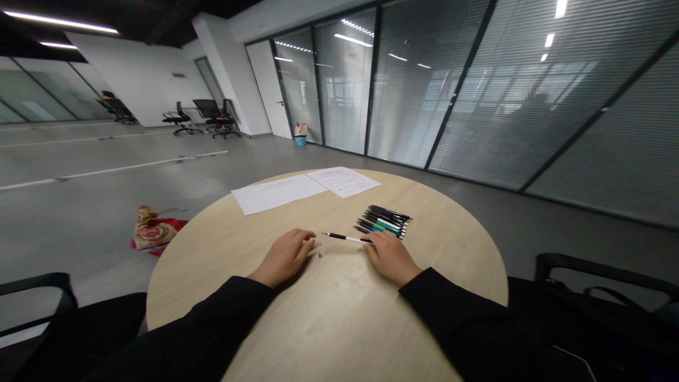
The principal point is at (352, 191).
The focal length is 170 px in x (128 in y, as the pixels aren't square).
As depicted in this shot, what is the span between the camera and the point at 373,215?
0.53m

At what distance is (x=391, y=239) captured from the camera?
1.151ft

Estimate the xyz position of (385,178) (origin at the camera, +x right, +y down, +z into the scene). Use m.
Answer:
(0.156, -0.081, 0.792)

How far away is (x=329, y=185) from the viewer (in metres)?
0.70

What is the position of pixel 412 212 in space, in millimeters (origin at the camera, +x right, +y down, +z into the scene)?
(197, 89, 550)

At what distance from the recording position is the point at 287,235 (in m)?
0.36

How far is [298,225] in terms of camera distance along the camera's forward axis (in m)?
0.48

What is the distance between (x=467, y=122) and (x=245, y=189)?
4.54 meters

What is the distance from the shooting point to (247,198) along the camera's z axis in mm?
594

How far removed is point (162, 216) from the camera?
1026 mm

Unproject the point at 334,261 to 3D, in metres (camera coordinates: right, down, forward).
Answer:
(-0.038, 0.210, 0.384)

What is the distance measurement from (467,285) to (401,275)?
160 millimetres

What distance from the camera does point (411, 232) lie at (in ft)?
1.54

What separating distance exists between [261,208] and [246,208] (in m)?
0.05

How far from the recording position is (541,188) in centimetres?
203.1
